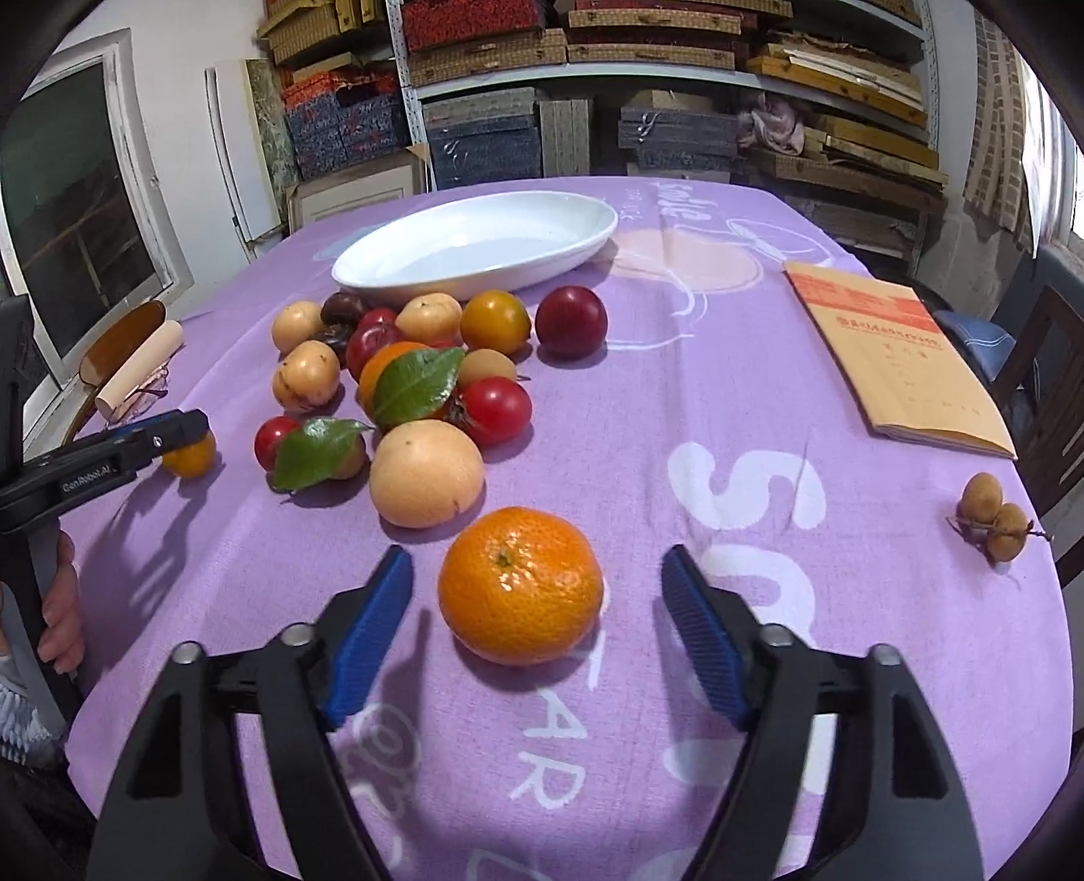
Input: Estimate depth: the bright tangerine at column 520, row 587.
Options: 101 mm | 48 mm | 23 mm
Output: 101 mm
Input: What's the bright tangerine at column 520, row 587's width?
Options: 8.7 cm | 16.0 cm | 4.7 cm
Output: 4.7 cm
